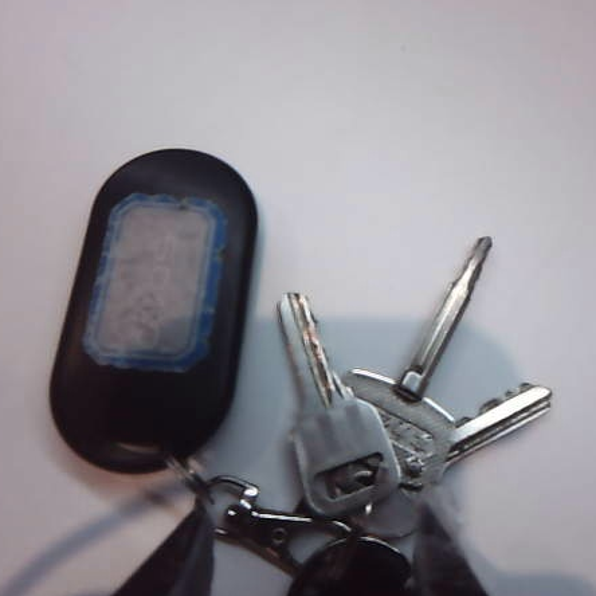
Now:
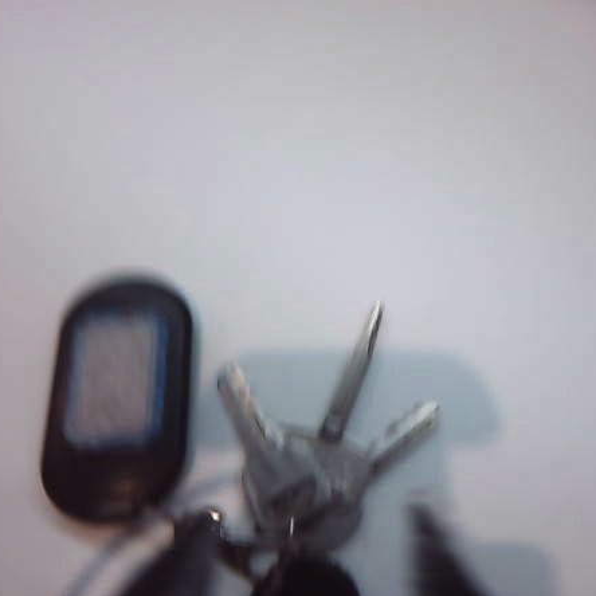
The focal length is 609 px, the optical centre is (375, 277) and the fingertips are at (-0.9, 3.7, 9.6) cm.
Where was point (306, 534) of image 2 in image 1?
[364, 522]
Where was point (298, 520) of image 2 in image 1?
[356, 503]
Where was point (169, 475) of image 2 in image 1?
[211, 419]
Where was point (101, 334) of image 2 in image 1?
[143, 216]
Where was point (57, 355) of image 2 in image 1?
[85, 238]
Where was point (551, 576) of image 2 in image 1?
out of view
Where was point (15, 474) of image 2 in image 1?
[21, 389]
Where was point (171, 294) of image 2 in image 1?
[234, 175]
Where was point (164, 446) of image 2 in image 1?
[208, 377]
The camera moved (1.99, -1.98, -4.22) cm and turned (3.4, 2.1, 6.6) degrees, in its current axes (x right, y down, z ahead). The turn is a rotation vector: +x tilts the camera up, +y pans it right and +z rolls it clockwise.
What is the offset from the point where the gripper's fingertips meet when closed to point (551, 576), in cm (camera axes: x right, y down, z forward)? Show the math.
Match in image 1: out of view, so can't triangulate
Estimated depth ≈ 16.6 cm
Right of the camera = (x − centre x) × depth ÷ focal length = (551 − 375) × 16.6 ÷ 609 = 4.8 cm
Down from the camera = (y − centre y) × depth ÷ focal length = (576 − 277) × 16.6 ÷ 609 = 8.2 cm
From the fingertips = (right, down, depth) − fingertips = (4.8, 8.2, 16.6) − (-0.9, 3.7, 9.6) = (5.7, 4.5, 7.0) cm
Between the fingers? no
